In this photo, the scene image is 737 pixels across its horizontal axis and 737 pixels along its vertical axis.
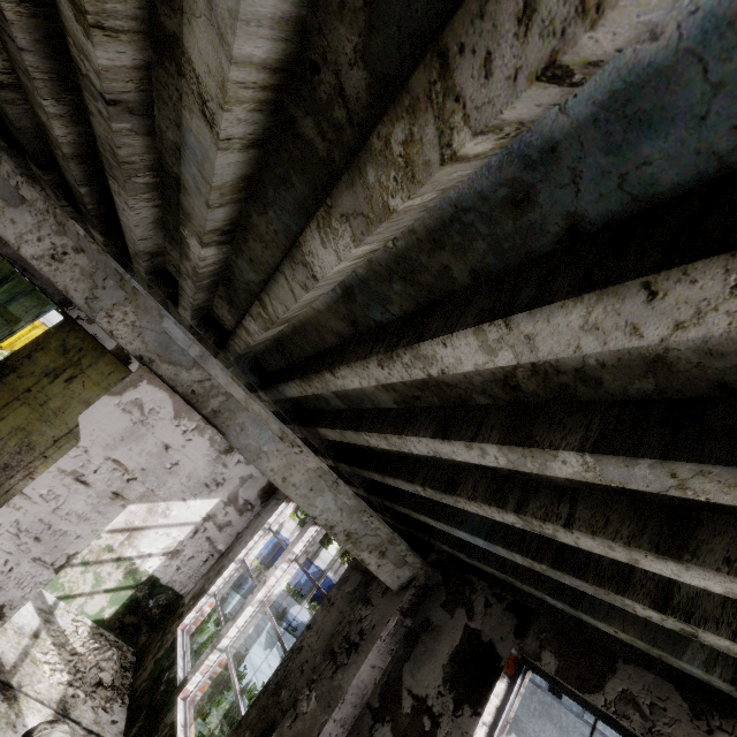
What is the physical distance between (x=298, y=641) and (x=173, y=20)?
5576 mm

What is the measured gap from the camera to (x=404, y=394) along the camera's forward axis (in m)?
2.03

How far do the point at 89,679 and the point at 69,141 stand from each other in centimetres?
783

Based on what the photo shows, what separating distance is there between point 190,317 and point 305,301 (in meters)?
2.04

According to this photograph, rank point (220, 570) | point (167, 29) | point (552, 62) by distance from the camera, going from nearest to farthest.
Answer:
point (552, 62) → point (167, 29) → point (220, 570)

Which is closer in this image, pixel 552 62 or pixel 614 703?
pixel 552 62

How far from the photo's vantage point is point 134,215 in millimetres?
2279

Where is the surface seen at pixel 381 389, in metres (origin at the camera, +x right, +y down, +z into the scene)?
(0.08, 0.13, 2.18)

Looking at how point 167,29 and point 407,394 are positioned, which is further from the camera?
point 407,394

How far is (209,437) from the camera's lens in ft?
9.71

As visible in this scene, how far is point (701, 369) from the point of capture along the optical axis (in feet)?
2.89

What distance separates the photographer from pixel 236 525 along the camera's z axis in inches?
342

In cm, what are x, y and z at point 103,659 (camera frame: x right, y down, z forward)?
(-454, 497, 630)

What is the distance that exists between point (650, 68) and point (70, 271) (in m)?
3.42

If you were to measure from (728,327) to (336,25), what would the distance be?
1.02m

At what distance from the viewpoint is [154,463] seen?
2770 millimetres

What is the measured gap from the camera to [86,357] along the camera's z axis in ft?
26.1

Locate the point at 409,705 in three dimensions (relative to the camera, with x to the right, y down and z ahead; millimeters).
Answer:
(338, 2785, 3047)

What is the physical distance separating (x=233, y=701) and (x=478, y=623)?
26.7 feet

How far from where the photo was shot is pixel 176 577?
803 cm

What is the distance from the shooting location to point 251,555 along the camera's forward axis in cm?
787

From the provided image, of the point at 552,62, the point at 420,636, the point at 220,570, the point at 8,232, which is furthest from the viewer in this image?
the point at 220,570

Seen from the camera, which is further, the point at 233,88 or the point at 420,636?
the point at 420,636
